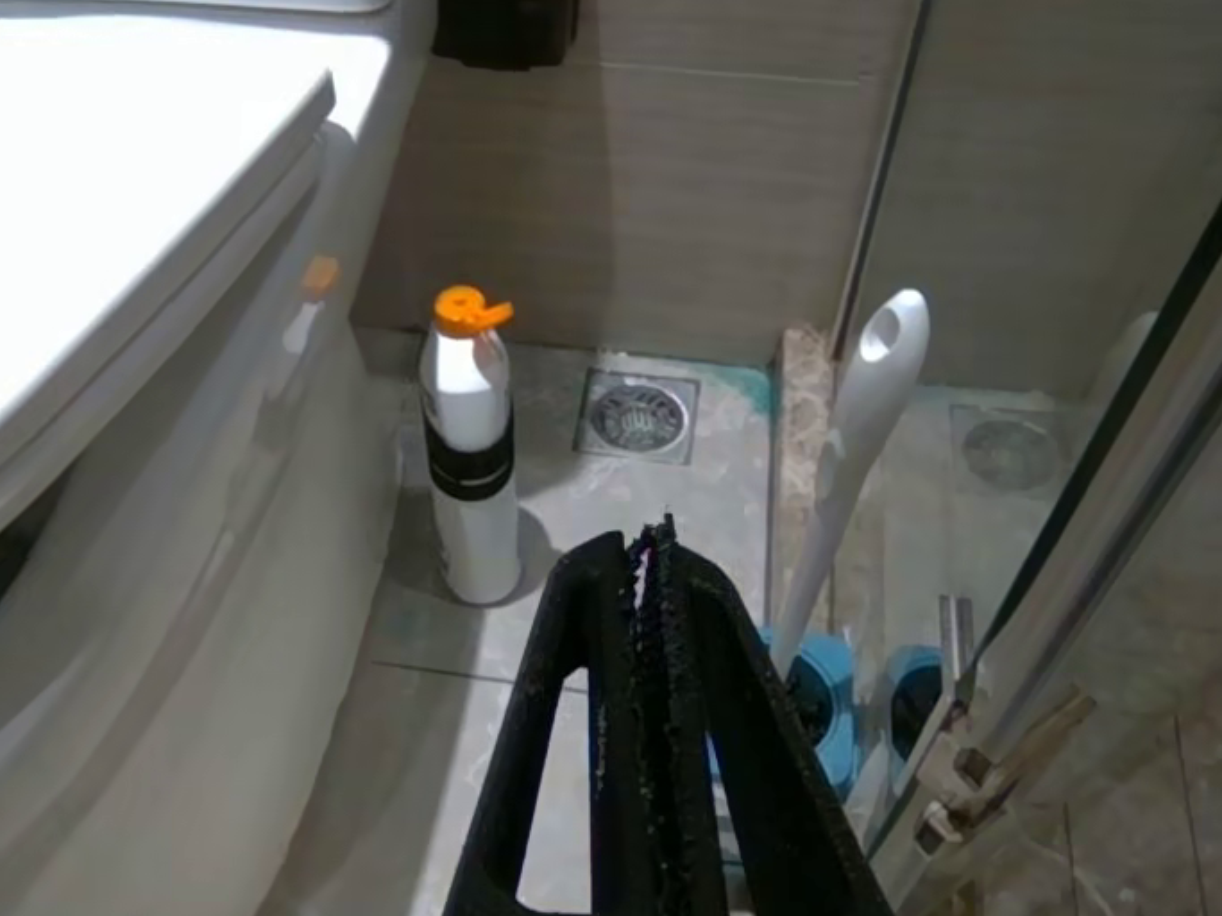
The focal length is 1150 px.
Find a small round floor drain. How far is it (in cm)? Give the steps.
Pixel: (637, 417)
Endpoints: (587, 412), (683, 424)
Span in pixels = √((683 - 587)² + (424 - 412)²) = 97 px
Actual span ≈ 8.1 cm
Depth = focal length × actual span / span in pixels = 1150 × 8.1 / 97 = 96.0 cm
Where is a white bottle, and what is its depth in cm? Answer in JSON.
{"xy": [464, 358], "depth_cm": 68.4}
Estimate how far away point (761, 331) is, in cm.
96.4
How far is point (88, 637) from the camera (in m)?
0.388
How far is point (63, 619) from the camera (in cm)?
38.4
